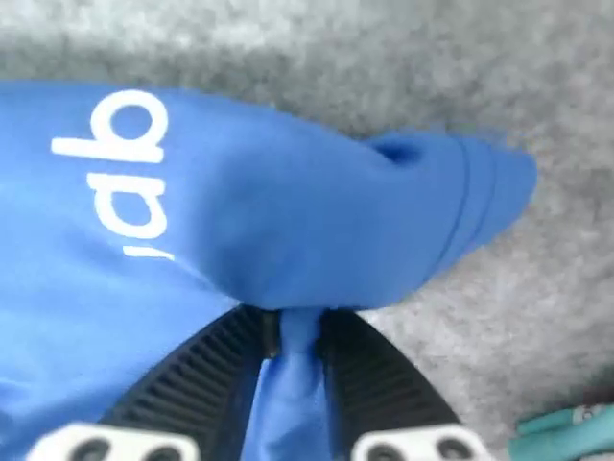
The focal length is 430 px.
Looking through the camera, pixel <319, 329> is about 11.5 centimetres away.
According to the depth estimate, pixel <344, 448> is 7.7 centimetres from the camera.
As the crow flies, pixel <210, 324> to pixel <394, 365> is 4.6 centimetres.
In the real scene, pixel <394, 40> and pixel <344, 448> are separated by 7.4 centimetres, point to point.
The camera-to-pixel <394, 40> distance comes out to 7.9 centimetres.
